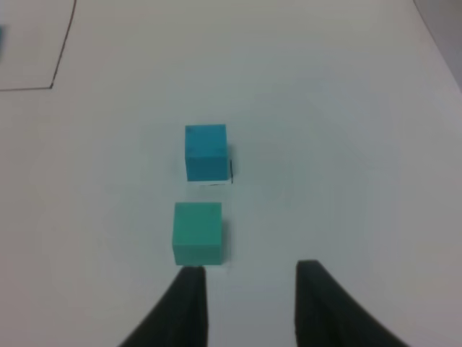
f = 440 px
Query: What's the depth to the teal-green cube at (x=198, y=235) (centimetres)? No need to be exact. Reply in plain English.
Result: Estimated at 36 centimeters.
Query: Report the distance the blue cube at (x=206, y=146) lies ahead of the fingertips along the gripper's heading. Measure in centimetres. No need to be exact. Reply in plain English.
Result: I'd say 29 centimeters.
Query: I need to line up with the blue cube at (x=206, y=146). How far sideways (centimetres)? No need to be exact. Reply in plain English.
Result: Roughly 2 centimeters left.
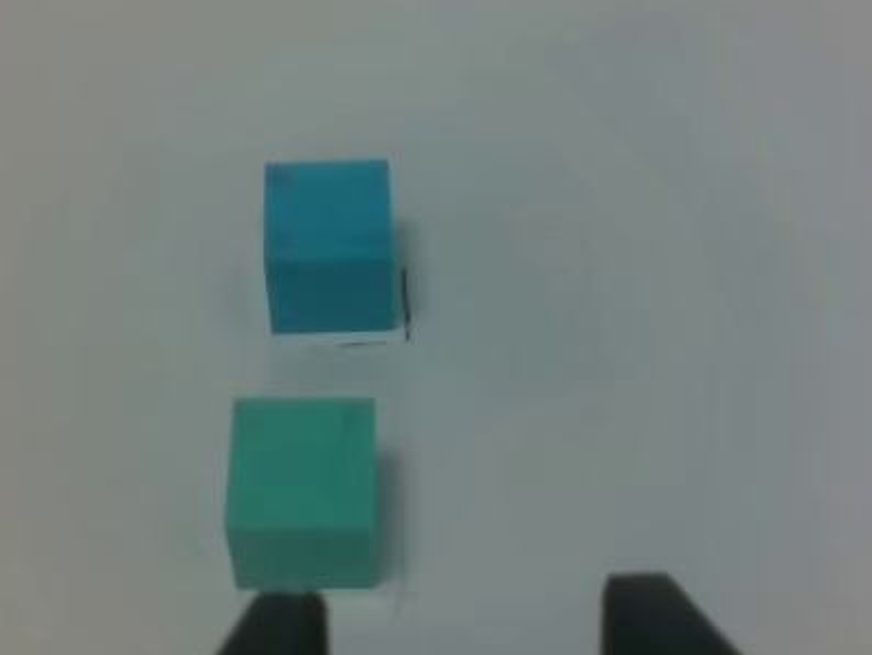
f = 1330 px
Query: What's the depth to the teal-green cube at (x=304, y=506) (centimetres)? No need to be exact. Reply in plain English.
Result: Estimated at 36 centimeters.
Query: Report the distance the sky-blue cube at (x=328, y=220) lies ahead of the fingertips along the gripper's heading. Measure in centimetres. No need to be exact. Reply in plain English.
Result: I'd say 30 centimeters.
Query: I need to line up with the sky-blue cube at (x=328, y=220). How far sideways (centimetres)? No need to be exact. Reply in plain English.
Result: Roughly 2 centimeters left.
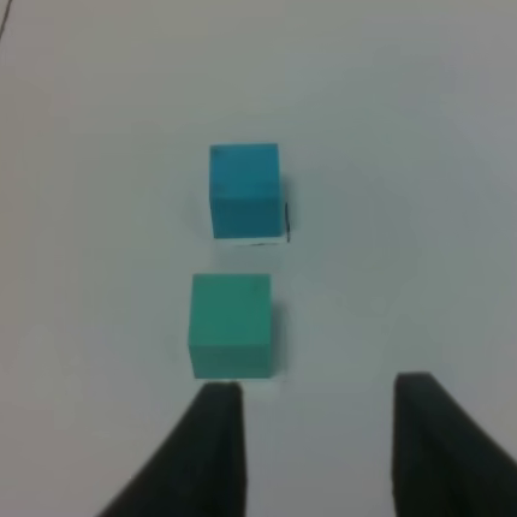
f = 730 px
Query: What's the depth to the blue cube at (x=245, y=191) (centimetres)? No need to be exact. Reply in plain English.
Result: Estimated at 41 centimeters.
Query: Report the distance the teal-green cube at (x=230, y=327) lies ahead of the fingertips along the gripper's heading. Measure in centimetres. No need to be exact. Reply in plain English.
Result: I'd say 22 centimeters.
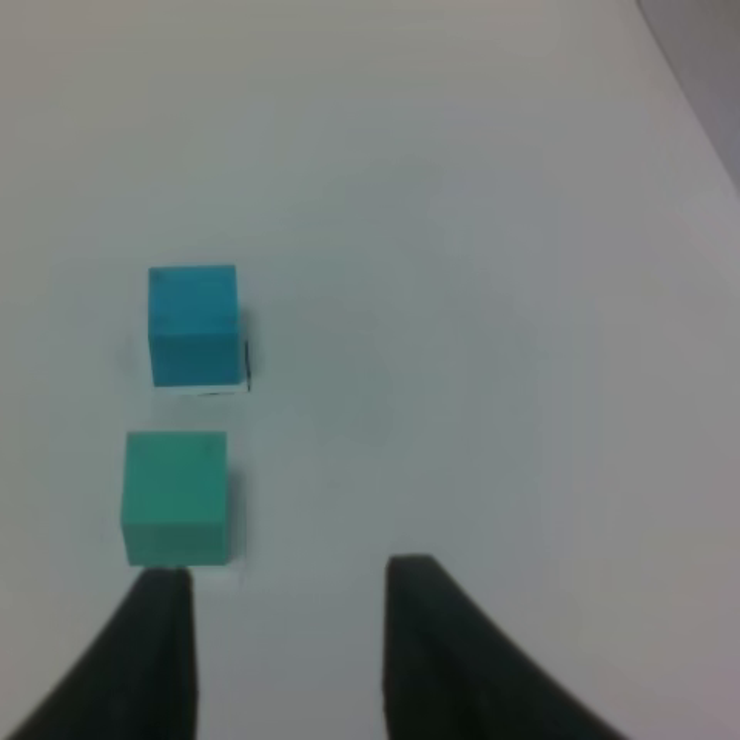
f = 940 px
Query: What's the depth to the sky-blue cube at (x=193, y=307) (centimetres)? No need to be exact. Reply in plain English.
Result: Estimated at 42 centimeters.
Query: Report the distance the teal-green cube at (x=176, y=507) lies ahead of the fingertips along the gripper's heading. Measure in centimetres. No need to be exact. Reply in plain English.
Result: I'd say 21 centimeters.
